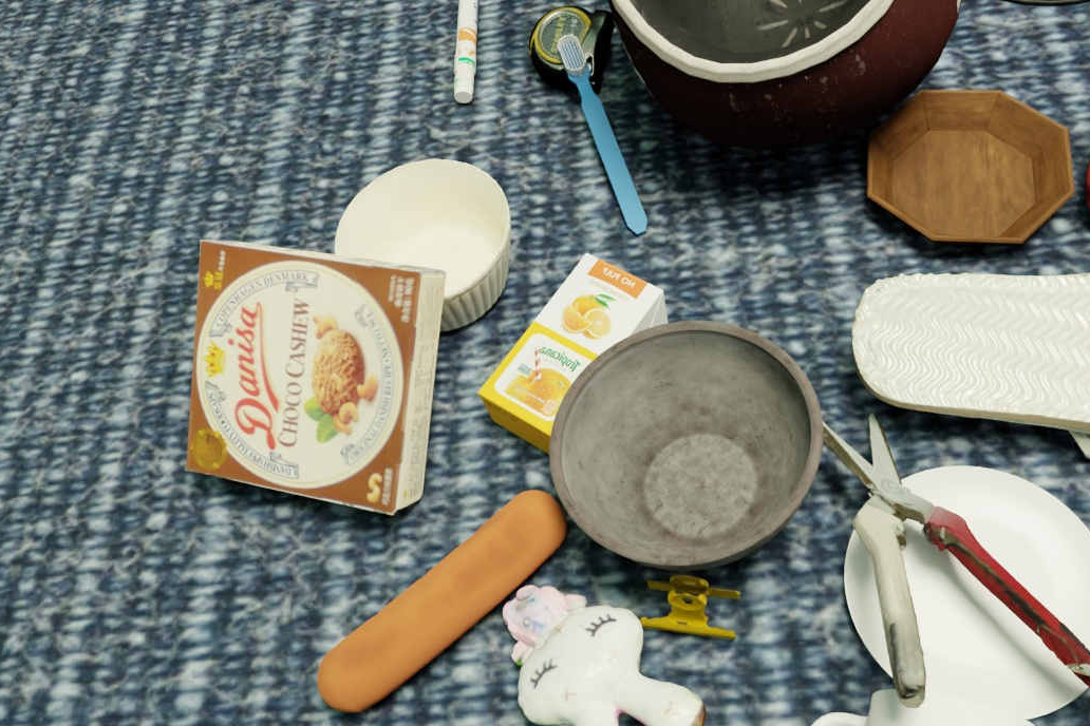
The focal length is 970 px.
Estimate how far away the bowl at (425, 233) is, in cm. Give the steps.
Edge pixels: (362, 189), (503, 291)
Physical span: about 11.5 cm
Span in the image = sqrt((503 - 362)^2 + (291 - 189)^2) = 174 px
Distance from the camera = focal length * physical span / span in the image = 970 * 11.5 / 174 = 64.1 cm
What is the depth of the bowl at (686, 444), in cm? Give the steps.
Edge pixels: (550, 444), (822, 444)
Physical span: about 15.1 cm
Span in the image = 822 - 550 = 272 px
Distance from the camera = focal length * physical span / span in the image = 970 * 15.1 / 272 = 53.8 cm
